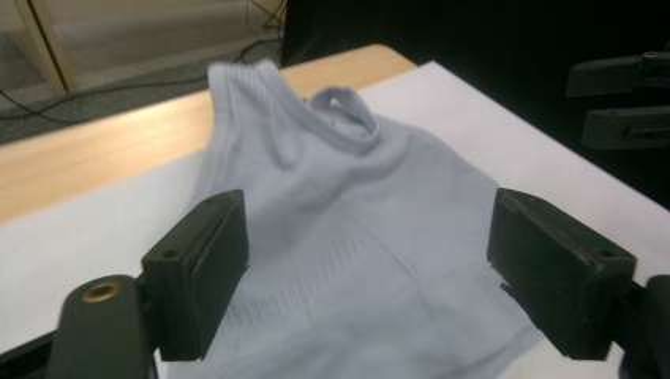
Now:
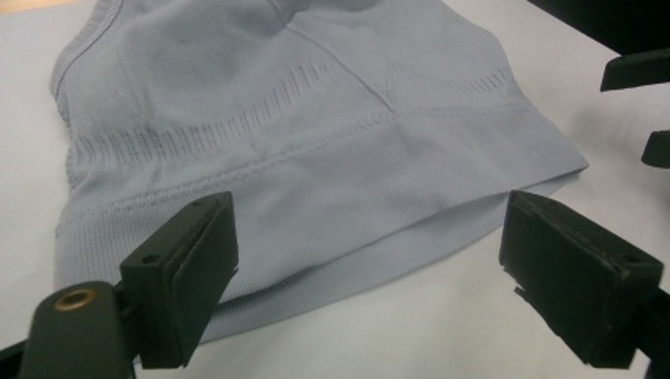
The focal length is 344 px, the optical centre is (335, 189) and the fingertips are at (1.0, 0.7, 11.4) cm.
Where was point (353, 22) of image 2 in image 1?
[382, 194]
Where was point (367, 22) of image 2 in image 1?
[393, 188]
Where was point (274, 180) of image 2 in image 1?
[325, 345]
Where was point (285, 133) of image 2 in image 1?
[333, 303]
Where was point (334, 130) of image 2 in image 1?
[370, 299]
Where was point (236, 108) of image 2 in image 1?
[295, 280]
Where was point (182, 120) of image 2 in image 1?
[255, 294]
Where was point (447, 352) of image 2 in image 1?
out of view
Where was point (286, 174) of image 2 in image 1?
[334, 339]
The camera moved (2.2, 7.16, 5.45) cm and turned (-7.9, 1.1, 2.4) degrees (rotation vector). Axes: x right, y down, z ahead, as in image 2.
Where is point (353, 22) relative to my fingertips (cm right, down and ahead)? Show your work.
Same point in image 1: (382, 194)
Lens distortion: small
With the camera's turn undone = (382, 194) rotated by (7.9, -1.1, -2.4) degrees = (375, 145)
Parallax in y = 145 - 22 = 123 px
Pixels from centre = 145 - 189 = -44 px
Depth = (focal length × move down - pixels from centre × move ahead) / parallax = (344 × 7.16 - (-44) × 5.45) / 123 = (2463.04 - (-239.8)) / 123 = 2702.84 / 123 = 22.0 cm
Right of the camera = (x - centre x) × depth / focal length = (353 - 335) × 22.0 / 344 = 1.2 cm
Down from the camera = (y - centre y) × depth / focal length = (22 - 189) × 22.0 / 344 = -10.7 cm
Offset = (right, down, depth) - fingertips = (1.2, -10.7, 22.0) - (1.0, 0.7, 11.4) = (0.2, -11.4, 10.6) cm
Would closing now pinch that exact spot? no
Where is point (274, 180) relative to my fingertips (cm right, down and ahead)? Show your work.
Same point in image 1: (325, 345)
Lens distortion: small
With the camera's turn undone = (325, 345) rotated by (7.9, -1.1, -2.4) degrees = (324, 291)
Parallax in y = 291 - 180 = 111 px
Pixels from centre = 291 - 189 = 102 px
Depth = (focal length × move down - pixels from centre × move ahead) / parallax = (344 × 7.16 - 102 × 5.45) / 111 = (2463.04 - 555.9) / 111 = 1907.14 / 111 = 17.2 cm
Right of the camera = (x - centre x) × depth / focal length = (274 - 335) × 17.2 / 344 = -3.1 cm
Down from the camera = (y - centre y) × depth / focal length = (180 - 189) × 17.2 / 344 = -0.4 cm
Offset = (right, down, depth) - fingertips = (-3.1, -0.4, 17.2) - (1.0, 0.7, 11.4) = (-4.1, -1.1, 5.8) cm
Would closing now pinch that exact spot? no
